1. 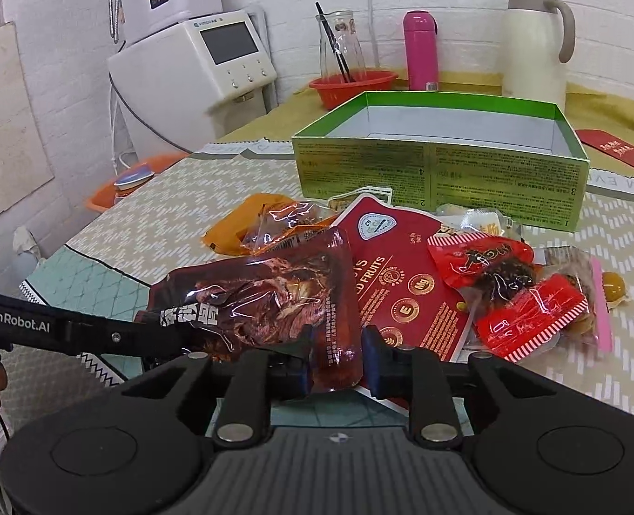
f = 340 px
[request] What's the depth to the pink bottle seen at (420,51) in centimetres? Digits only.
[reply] 58.5
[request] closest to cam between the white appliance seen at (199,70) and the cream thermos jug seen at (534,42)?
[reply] cream thermos jug
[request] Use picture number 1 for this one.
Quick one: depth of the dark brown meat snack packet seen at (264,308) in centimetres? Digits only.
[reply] 18.0
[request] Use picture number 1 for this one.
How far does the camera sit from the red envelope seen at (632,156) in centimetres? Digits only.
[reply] 35.1
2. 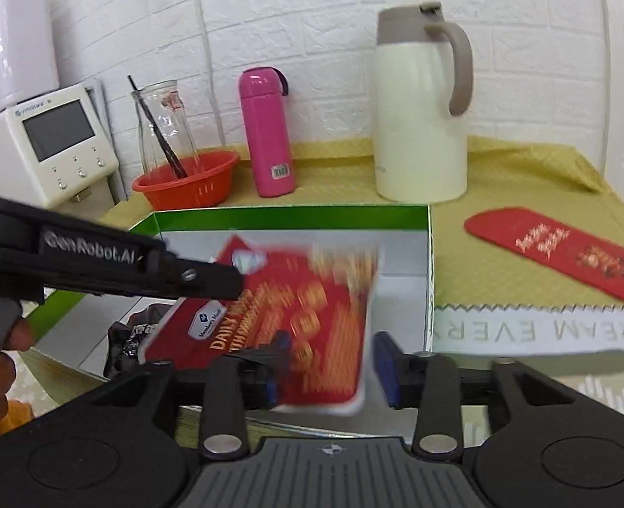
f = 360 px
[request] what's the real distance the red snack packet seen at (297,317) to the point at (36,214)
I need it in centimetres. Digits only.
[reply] 11.6
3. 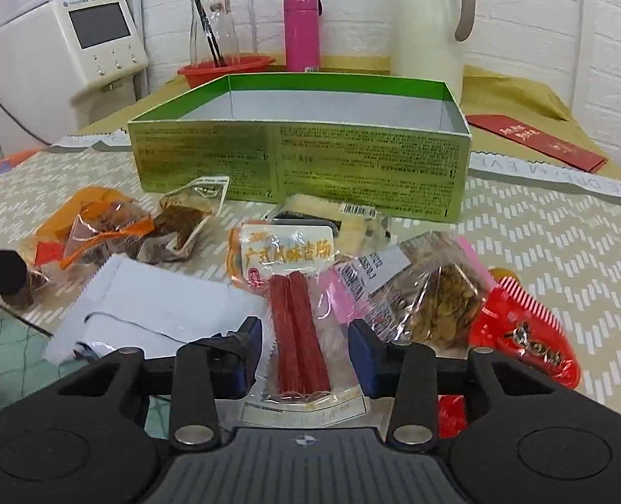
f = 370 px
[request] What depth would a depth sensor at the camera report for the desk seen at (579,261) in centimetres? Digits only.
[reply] 22.7
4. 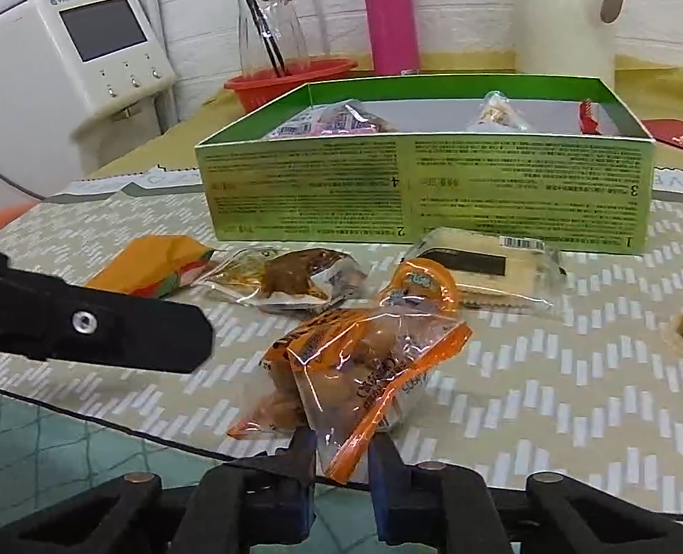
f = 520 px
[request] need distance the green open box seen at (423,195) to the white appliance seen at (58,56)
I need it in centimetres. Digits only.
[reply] 65.1
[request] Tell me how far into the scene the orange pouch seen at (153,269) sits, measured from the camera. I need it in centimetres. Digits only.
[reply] 29.6
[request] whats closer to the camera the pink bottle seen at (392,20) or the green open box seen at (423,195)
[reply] green open box
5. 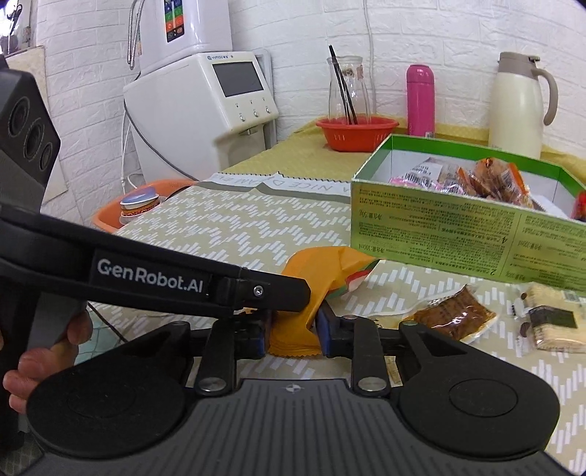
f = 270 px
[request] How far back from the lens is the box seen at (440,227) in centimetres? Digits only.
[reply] 19.3
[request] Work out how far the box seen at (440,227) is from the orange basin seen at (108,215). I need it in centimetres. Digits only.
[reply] 76.2
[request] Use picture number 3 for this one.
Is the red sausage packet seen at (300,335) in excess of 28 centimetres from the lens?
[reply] no
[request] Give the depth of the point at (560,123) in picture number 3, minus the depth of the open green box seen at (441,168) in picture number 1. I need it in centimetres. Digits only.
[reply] 25.5
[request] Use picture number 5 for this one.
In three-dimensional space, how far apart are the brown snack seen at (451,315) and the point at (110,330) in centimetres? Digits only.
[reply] 25.8
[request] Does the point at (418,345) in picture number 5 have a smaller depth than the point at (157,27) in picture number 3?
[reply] yes
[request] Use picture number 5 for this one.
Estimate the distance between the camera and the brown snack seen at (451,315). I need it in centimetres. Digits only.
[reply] 14.2
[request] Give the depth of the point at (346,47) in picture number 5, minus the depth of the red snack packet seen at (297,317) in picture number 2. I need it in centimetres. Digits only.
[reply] 41.3
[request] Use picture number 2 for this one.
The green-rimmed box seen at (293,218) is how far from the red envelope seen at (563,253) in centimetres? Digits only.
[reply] 27.5
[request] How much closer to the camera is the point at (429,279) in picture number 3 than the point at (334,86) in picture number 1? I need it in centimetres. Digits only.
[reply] 44.7
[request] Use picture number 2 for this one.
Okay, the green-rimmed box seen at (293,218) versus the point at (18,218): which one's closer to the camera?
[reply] point at (18,218)
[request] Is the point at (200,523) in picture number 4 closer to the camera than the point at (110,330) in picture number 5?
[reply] yes
